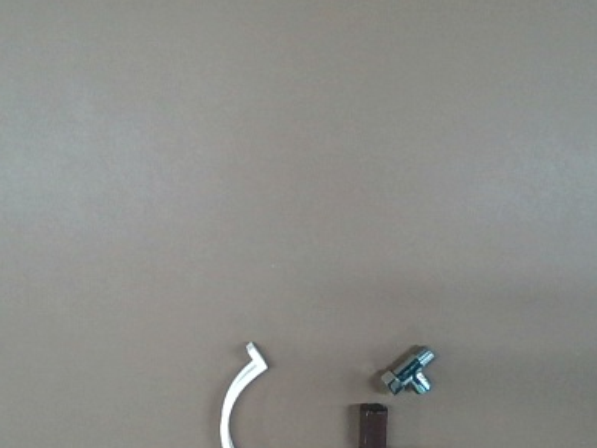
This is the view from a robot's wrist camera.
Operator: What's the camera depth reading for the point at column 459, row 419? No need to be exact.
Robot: ~637 millimeters.
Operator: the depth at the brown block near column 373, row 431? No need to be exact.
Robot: ~609 millimeters.
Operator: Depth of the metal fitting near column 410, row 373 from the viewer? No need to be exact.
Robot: ~614 millimeters.
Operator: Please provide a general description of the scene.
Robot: The photo shows a plain, greyish-brown surface that is mostly empty. Near the bottom edge are a curved white piece, a shiny metal fitting with a side branch, and a dark brown object that is partly cut off by the frame.
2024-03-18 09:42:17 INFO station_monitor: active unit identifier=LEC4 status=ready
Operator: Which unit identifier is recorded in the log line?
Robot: The identifier is LEC4.
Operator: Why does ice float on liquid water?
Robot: Ice floats because it is less dense than liquid water.
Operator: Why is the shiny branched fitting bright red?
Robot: The fitting is not bright red; it is a silvery metallic colour.
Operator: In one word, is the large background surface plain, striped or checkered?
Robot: Plain
